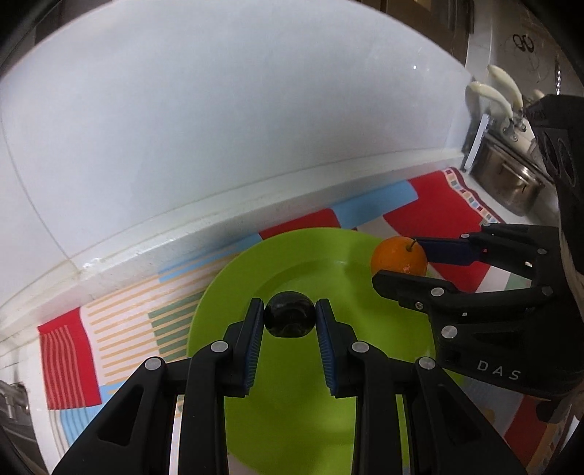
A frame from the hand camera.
Operator: So which is further, the white tiled wall seen at (x=219, y=128) or the small dark round fruit seen at (x=289, y=319)?
Robot: The white tiled wall
Operator: Determine the additional camera distance of the point at (x=269, y=277) over the point at (x=449, y=338). Report lengths in mm.
Robot: ~124 millimeters
Operator: Checking: how far is the point at (x=251, y=202) from my camera right now, in mm?
Robot: ~205 millimeters
Operator: How far does the lime green plate seen at (x=292, y=409) lie from the point of view of this shot, in mm?
Robot: ~123 millimeters
Operator: Between the lime green plate seen at (x=292, y=409) and the orange seen at (x=399, y=255), how far is it, in mm?
Robot: ~124 millimeters
Operator: How far away does the point at (x=104, y=218) sit from the point where this was shot, in mm?
Robot: ~138 millimeters
Operator: How far back from the lens is the orange seen at (x=399, y=255), in mm?
Robot: ~126 millimeters
